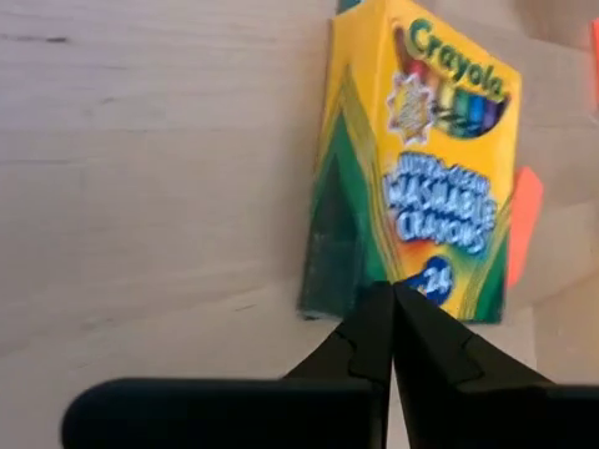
(1) If this photo were printed on thin paper, held up to a light and viewed from the back, on which side would the orange eraser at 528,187 be: left or right?
Solution: left
(2) To grab the orange eraser, should the gripper move toward the left or right side of the image?
Solution: right
(3) Which way should the camera pan to bring the green-and-yellow crayon box at 414,168 to the middle of the frame: right or left?
Solution: right
